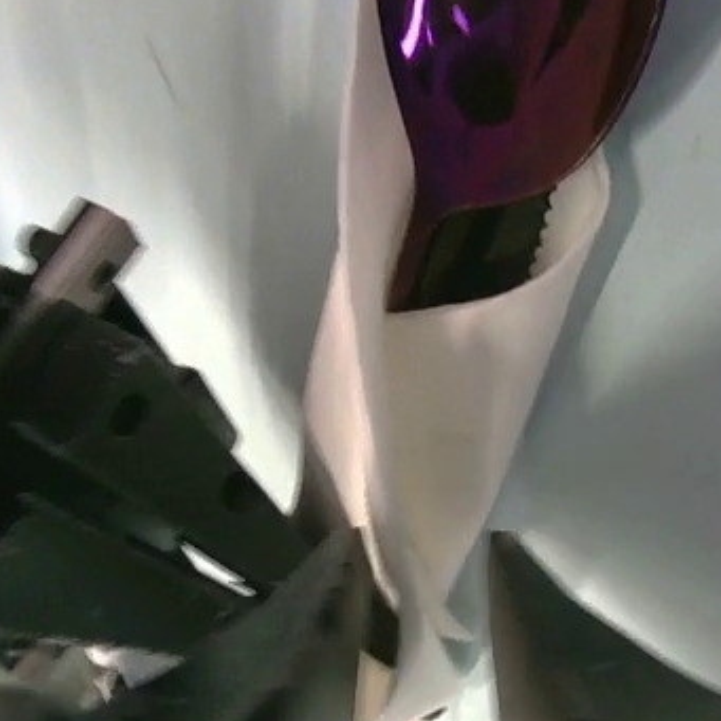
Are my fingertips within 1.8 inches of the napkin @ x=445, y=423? Yes.
